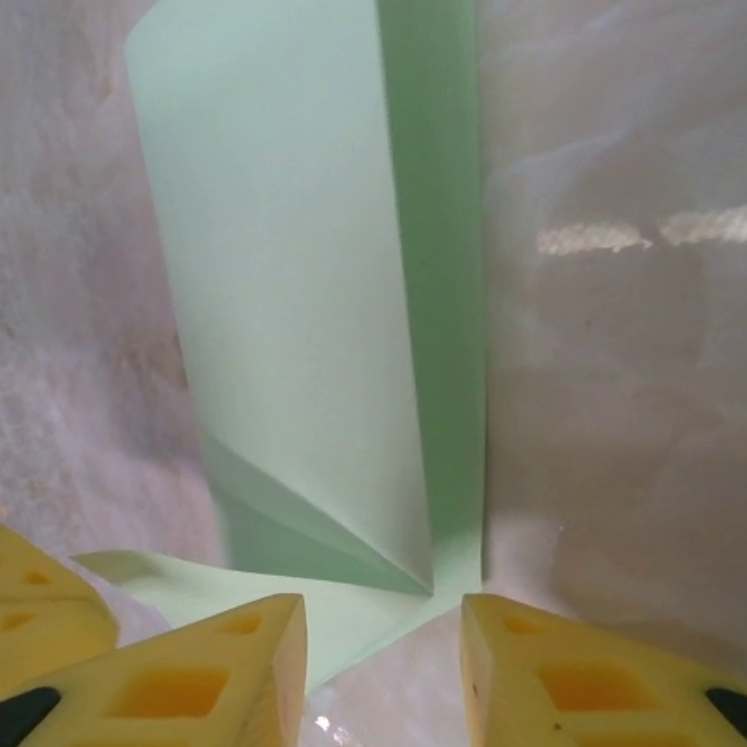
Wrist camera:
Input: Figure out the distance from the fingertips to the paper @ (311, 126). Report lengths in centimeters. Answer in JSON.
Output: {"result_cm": 8.0}
